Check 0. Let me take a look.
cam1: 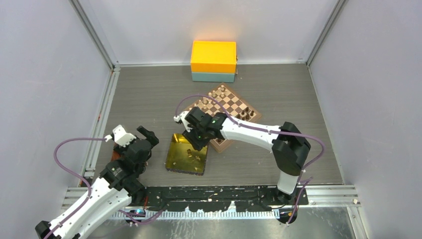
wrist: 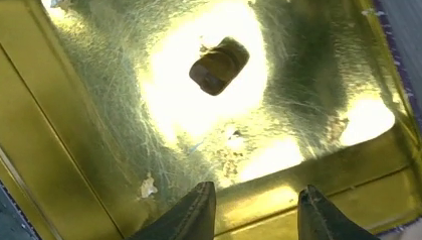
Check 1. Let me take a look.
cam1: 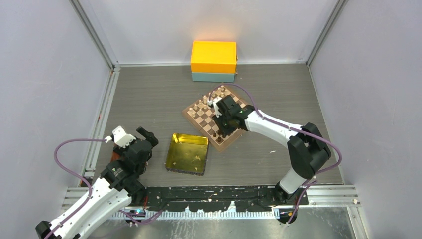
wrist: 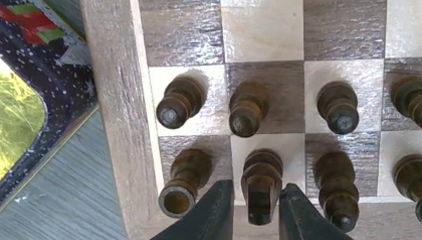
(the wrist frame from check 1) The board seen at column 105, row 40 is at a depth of 175 millimeters.
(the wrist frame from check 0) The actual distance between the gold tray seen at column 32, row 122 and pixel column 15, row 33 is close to 44 millimeters.
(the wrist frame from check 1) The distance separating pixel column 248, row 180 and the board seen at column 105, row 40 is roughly 78 millimeters.
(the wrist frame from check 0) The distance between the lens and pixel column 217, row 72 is 174 millimeters.
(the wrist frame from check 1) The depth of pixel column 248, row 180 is 156 millimeters.
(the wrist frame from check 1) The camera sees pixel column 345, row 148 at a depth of 174 millimeters.
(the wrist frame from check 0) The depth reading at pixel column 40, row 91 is 234 millimeters.
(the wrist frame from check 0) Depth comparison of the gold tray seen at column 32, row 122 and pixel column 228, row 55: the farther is the gold tray seen at column 32, row 122.
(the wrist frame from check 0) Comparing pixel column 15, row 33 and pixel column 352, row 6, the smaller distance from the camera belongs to pixel column 352, row 6.
